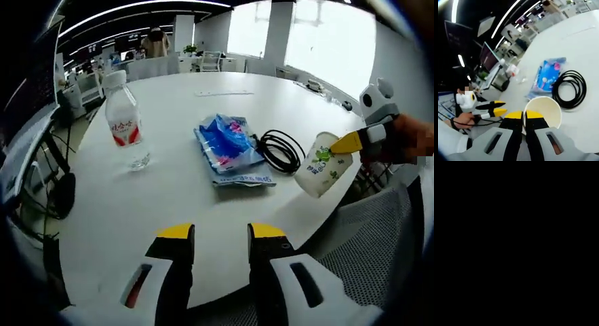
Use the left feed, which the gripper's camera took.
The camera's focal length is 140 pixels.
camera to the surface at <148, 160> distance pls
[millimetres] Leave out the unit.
253
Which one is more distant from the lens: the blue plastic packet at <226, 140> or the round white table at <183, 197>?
blue plastic packet
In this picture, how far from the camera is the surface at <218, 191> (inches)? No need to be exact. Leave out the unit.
9
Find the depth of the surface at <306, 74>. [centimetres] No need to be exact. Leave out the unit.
198
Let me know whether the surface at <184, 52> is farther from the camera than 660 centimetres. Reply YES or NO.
NO
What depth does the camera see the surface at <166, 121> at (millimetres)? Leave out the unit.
367
